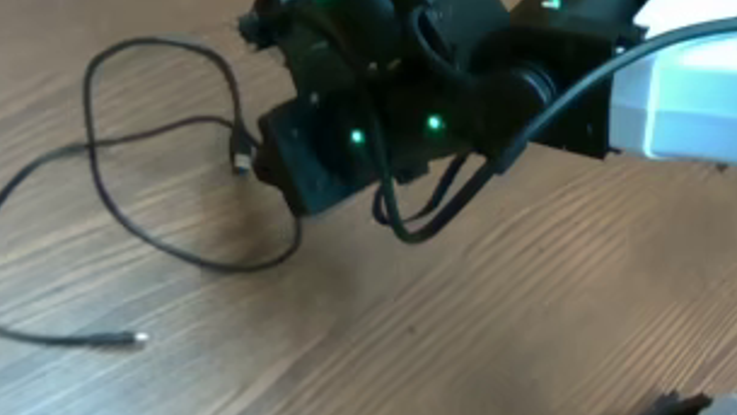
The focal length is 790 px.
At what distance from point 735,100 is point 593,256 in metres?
0.436

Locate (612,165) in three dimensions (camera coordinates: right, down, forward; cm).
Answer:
(24.4, -4.1, 79.7)

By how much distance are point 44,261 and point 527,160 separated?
0.442 meters

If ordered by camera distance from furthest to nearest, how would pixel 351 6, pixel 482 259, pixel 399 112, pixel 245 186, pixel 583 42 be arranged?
pixel 482 259 > pixel 245 186 > pixel 399 112 > pixel 351 6 > pixel 583 42

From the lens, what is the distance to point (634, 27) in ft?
1.063

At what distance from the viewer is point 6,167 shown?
560mm

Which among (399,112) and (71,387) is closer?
(399,112)

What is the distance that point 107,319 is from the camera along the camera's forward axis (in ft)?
1.748

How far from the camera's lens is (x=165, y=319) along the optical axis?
1.798 ft

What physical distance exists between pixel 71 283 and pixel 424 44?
31.0cm

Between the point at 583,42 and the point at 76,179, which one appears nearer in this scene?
the point at 583,42

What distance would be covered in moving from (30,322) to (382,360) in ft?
0.831

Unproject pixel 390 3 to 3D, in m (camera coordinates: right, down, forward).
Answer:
(0.010, -0.096, 0.381)

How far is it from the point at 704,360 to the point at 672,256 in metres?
0.107

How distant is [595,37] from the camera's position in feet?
1.052

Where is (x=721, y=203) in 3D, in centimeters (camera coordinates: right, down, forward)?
(37.1, -0.3, 83.4)

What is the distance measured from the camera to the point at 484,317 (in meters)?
0.650

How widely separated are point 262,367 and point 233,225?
0.379 ft

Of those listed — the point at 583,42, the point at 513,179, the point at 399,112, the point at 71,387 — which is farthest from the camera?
the point at 513,179

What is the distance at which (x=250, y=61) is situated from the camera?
69.0cm

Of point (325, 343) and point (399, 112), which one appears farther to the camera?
point (325, 343)

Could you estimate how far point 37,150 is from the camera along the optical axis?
57.6 centimetres

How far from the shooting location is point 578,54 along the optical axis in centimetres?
32.8
